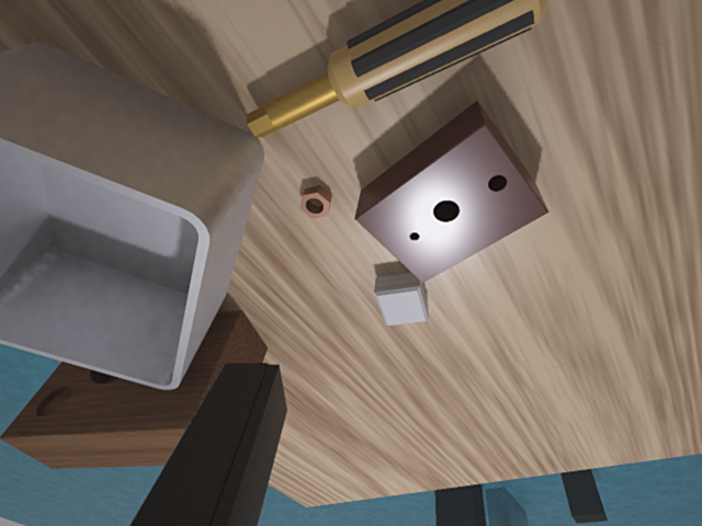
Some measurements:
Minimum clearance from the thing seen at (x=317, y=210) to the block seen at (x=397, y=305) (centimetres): 4.7
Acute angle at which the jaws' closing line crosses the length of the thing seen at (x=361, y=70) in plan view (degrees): 24
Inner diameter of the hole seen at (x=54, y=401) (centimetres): 1.8
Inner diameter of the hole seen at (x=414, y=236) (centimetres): 0.4
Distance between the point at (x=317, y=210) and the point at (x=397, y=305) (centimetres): 6.4
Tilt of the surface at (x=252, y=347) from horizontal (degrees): 90
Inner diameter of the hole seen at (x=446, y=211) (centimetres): 1.1
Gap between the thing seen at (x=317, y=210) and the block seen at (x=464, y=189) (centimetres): 1.4
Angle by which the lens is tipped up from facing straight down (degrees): 41
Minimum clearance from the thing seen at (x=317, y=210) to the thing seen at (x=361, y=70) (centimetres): 3.0
